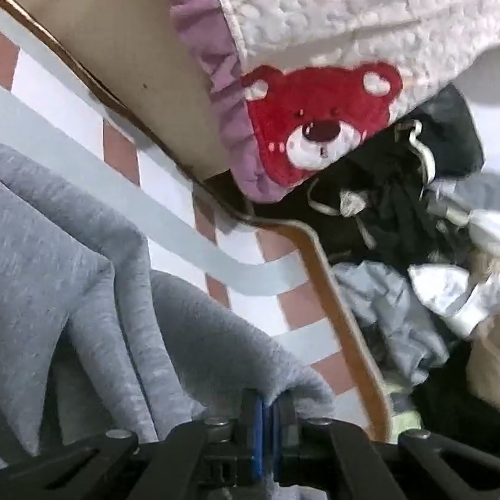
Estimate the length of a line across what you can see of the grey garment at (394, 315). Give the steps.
Physical span ≈ 21.0 cm
Edge pixels: (353, 264), (435, 366)
Apparent span = √((435 − 353)² + (366 − 264)²) = 131 px
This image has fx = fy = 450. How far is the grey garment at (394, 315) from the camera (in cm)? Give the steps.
Depth = focal length × physical span / apparent span = 450 × 21.0 / 131 = 72.1 cm
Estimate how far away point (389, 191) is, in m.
0.70
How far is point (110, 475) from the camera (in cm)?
7.8
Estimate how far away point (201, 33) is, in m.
0.36
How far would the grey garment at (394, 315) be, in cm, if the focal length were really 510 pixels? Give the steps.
Depth = focal length × physical span / apparent span = 510 × 21.0 / 131 = 81.8 cm
